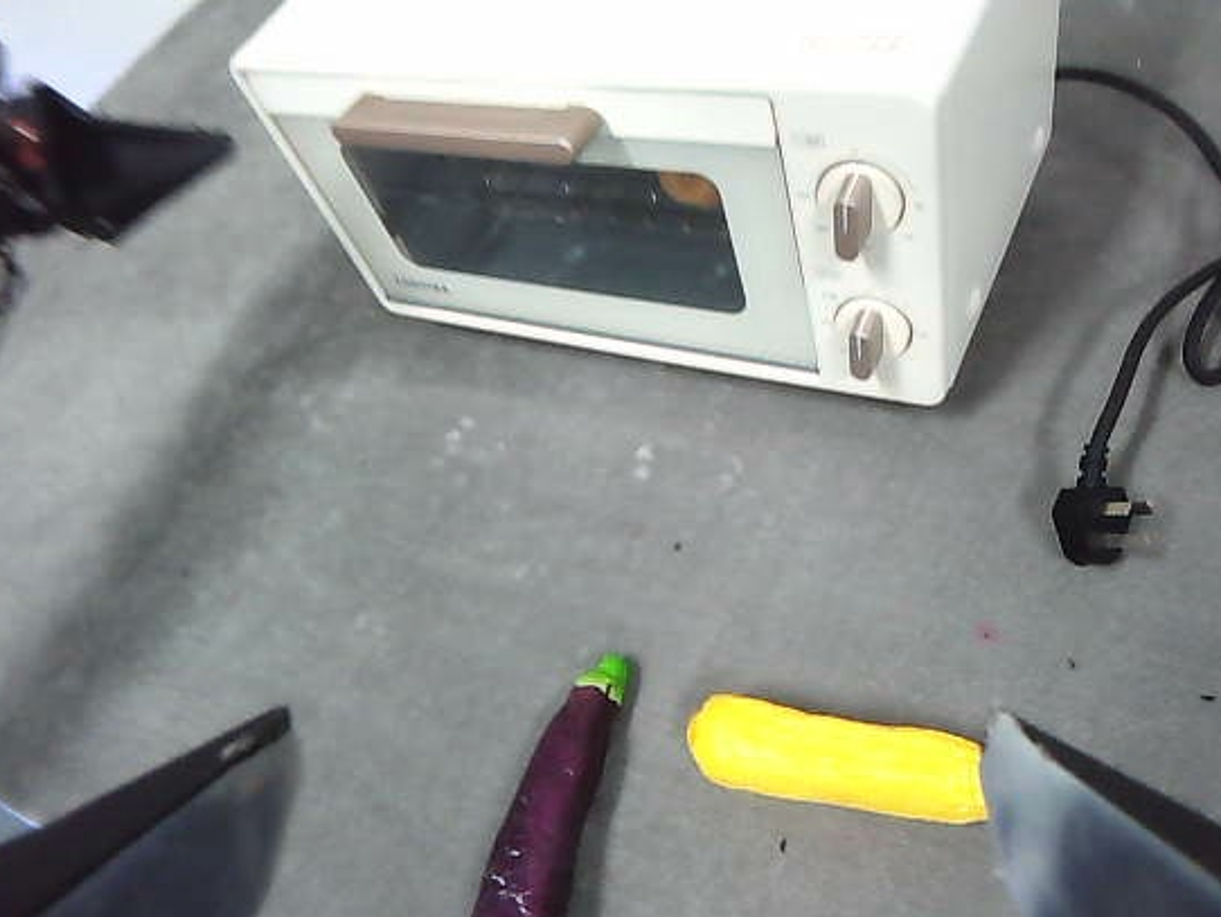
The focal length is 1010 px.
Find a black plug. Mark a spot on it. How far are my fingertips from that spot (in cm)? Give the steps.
Where the fingertips would meet: pixel (641, 733), depth ≈ 13.4 cm
Black plug: pixel (1091, 512), depth ≈ 44.6 cm
Ahead = object depth − fingertip depth = 44.6 − 13.4 = 31.2 cm
Right of the fingertips ≈ 19.6 cm
Down from the fingertips ≈ -3.7 cm
Straight-line distance = √(ahead² + right² + down²) = √(31.2² + 19.6² + (-3.7)²) = 37.0 cm
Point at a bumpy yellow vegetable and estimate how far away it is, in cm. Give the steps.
Position in the image: (755, 744)
Edge pixels: (831, 804), (846, 719)
Size in the image = √((846 − 831)² + (804 − 719)²) = 86 px
Physical size ≈ 3.4 cm
Distance = focal length × physical size / size in the image = 1010 × 3.4 / 86 = 39.9 cm
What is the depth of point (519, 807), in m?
0.43
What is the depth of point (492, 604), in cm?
53.5
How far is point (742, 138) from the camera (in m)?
0.41
